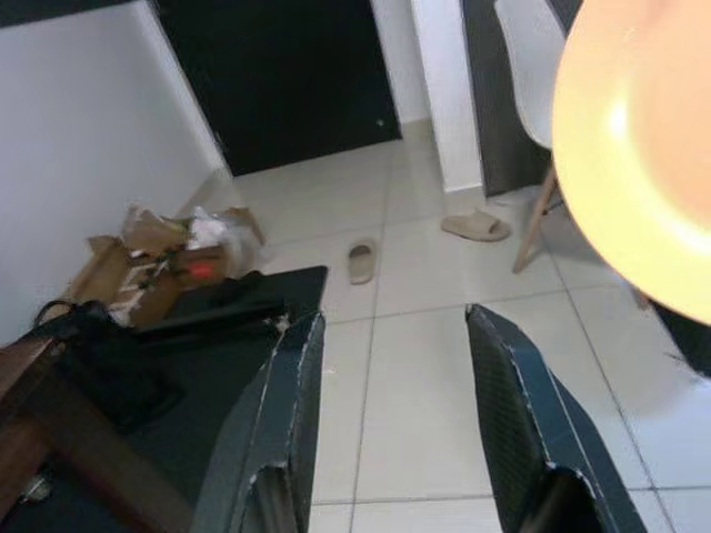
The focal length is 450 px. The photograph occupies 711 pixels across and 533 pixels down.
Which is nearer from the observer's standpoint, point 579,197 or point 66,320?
point 579,197

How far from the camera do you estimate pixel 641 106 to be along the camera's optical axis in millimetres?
165

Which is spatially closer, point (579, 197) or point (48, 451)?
point (579, 197)

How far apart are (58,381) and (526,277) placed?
105.2cm

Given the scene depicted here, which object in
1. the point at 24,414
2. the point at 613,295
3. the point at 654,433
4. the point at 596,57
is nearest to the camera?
the point at 596,57

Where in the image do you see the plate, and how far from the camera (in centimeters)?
[643,154], 17.2 centimeters

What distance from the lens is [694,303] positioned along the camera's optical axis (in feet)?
0.524

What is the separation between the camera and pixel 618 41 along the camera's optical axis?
0.165 meters

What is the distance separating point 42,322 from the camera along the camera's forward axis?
1048 mm

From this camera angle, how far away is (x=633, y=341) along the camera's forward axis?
0.950 metres

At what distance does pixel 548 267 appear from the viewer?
1190 mm

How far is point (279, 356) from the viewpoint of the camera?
87mm

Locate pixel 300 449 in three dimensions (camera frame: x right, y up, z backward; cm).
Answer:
(-1.0, -3.0, -7.4)

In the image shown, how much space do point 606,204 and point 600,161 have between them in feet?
0.076

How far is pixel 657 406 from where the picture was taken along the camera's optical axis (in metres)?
0.842

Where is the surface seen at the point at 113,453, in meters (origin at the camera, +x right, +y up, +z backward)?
(-0.237, -0.181, -0.434)

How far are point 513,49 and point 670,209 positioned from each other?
895 millimetres

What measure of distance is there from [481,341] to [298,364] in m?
0.041
